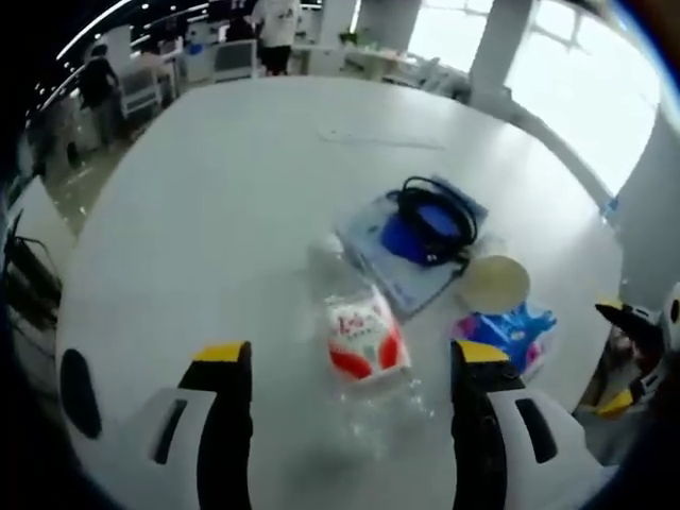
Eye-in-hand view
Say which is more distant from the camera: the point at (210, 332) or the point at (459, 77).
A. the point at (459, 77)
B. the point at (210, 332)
A. the point at (459, 77)
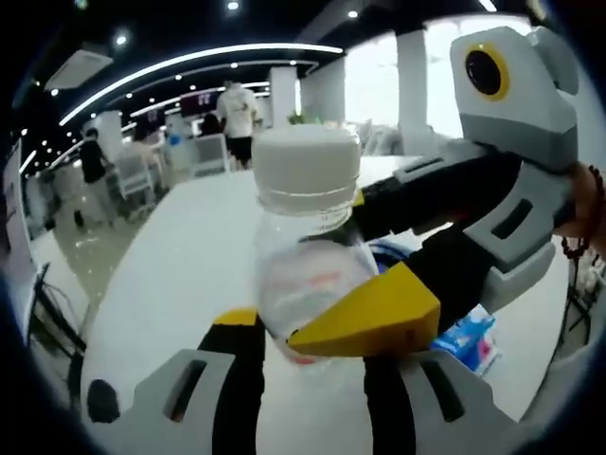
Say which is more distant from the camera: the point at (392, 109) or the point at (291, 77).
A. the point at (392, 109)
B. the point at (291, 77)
B. the point at (291, 77)
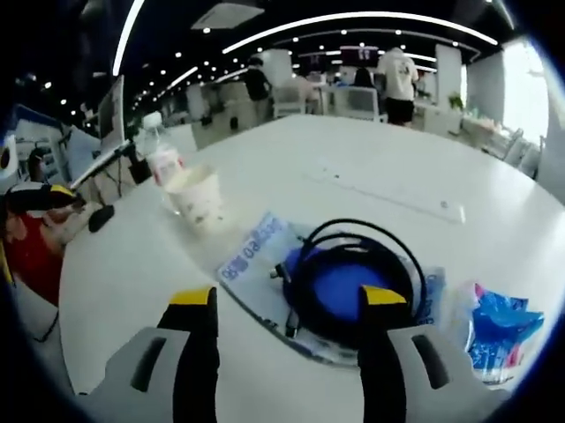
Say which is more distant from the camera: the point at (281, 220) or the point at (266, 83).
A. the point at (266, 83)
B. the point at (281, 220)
A. the point at (266, 83)
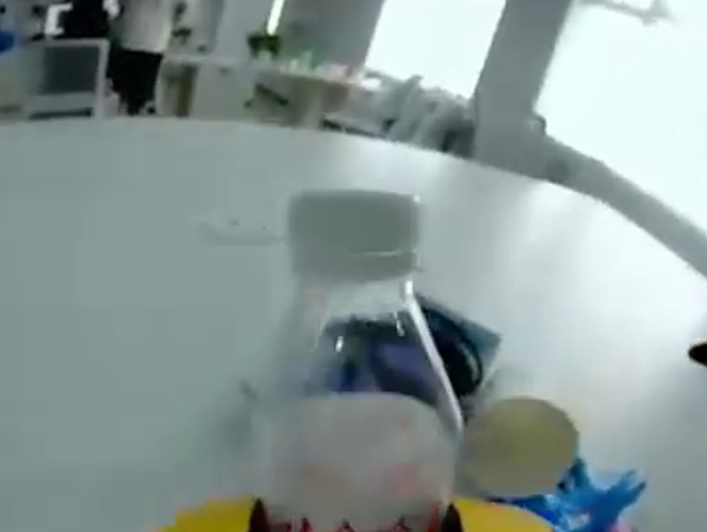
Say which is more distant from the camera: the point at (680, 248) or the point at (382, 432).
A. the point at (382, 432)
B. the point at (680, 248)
B. the point at (680, 248)
